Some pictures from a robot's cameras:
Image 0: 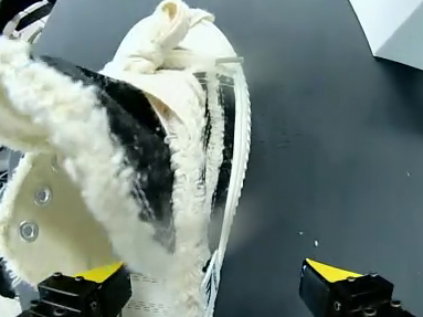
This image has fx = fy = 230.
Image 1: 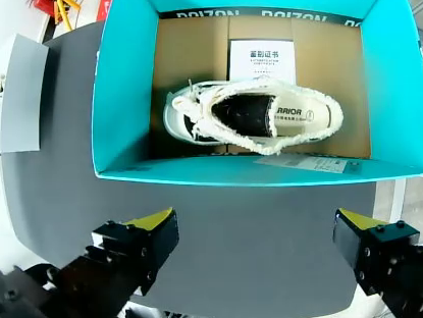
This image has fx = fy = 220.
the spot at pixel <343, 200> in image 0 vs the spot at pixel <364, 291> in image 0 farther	The spot at pixel <343, 200> in image 0
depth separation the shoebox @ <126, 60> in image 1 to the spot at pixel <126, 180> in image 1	5 inches
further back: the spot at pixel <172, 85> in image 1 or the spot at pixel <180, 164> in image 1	The spot at pixel <172, 85> in image 1
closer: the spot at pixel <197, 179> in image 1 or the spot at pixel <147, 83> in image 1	The spot at pixel <197, 179> in image 1
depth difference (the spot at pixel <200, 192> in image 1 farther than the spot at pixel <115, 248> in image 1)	12 inches
